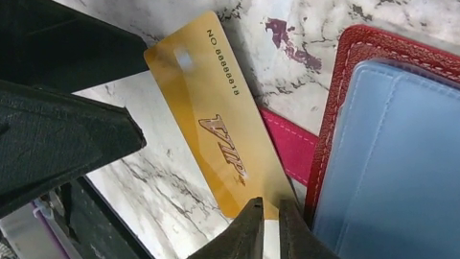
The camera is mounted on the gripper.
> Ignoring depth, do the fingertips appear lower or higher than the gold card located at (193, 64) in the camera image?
lower
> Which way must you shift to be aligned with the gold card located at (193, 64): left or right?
left
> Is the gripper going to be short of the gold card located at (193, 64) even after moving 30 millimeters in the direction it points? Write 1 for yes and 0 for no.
1
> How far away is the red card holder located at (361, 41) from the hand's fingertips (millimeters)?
around 75 millimeters
